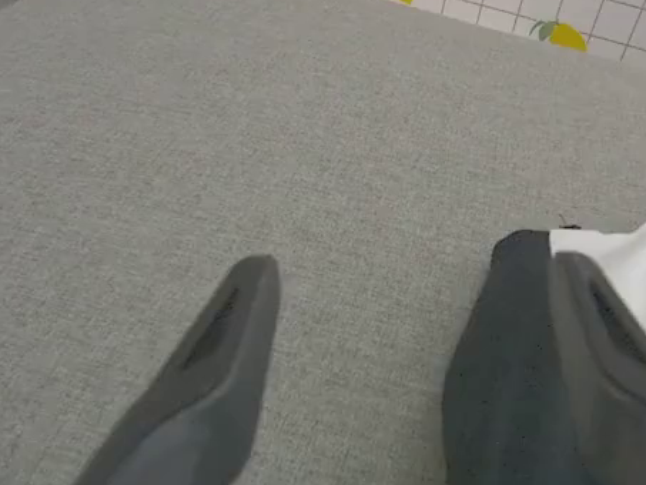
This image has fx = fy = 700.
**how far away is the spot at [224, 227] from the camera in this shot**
246 millimetres

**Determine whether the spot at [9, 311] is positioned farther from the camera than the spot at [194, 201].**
nope

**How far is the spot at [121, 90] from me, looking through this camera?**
310 millimetres

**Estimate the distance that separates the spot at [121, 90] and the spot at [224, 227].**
104 millimetres

